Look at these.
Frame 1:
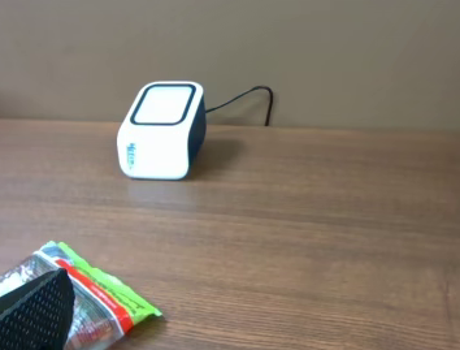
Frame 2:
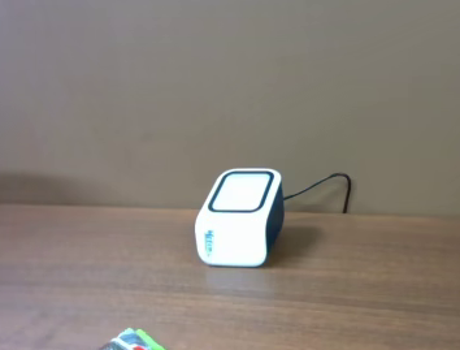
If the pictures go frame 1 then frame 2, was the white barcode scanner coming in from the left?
Yes
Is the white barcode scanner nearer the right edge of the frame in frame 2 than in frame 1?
Yes
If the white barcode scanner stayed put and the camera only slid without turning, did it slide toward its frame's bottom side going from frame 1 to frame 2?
No
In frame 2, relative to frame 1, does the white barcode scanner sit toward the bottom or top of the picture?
Bottom
